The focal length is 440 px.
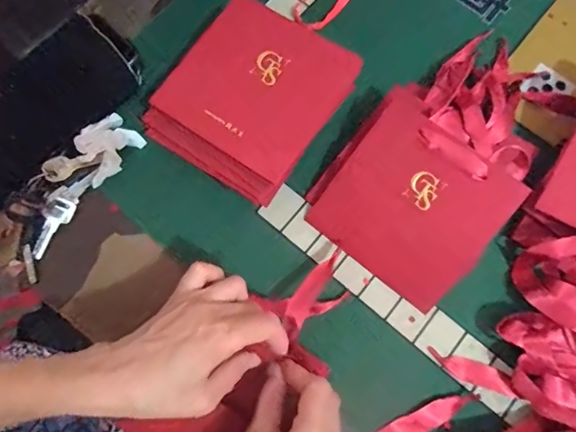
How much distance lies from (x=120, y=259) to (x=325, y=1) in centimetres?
34.9

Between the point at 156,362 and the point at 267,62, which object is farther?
the point at 267,62

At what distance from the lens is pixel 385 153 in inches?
15.29

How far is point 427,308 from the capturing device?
395 mm

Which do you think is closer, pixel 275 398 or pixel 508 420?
pixel 275 398

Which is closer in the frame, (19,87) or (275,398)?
(275,398)

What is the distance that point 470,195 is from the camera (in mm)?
378

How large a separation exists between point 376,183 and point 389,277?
0.09 m

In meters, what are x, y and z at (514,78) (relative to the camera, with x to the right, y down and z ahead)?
(0.235, -0.143, 0.450)

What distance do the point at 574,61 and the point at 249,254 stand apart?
398 mm

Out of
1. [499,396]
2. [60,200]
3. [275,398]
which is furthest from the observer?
[60,200]

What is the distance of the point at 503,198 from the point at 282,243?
0.649 ft

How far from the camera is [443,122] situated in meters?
0.39

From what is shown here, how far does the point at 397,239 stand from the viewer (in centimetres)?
40.0

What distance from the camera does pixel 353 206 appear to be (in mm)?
404

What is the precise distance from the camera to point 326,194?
40.6 centimetres

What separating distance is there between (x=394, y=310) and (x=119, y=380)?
236 millimetres

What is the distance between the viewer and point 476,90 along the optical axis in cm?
41.9

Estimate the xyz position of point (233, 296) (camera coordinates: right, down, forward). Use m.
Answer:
(-0.042, 0.062, 0.337)

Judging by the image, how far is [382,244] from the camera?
0.40 m

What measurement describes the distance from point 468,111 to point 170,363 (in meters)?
0.33

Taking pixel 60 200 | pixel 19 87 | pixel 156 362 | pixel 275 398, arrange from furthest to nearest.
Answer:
pixel 19 87 > pixel 60 200 > pixel 275 398 > pixel 156 362

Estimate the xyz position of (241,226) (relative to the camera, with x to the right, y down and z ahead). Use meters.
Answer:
(-0.045, 0.010, 0.419)
